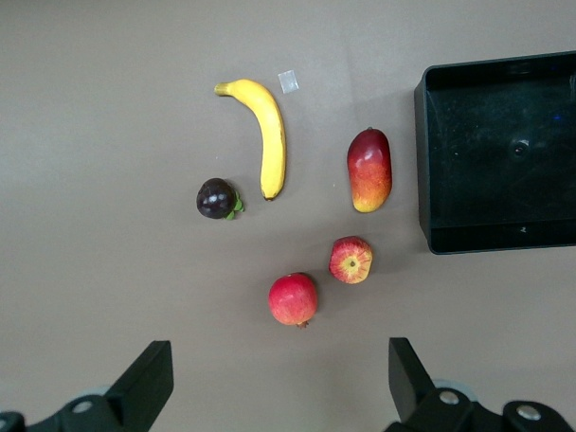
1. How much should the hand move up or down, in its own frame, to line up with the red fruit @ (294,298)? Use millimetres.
107 mm down
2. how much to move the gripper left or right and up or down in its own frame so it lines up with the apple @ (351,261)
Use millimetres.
75 mm to the right, 48 mm down
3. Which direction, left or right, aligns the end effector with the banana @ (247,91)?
Left
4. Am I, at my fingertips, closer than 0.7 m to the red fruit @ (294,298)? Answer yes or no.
Yes
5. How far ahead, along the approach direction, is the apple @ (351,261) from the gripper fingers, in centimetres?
37.1 cm
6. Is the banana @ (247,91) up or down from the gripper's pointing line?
Up
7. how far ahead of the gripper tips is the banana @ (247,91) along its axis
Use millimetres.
389 mm
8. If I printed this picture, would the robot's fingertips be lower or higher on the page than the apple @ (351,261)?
Lower
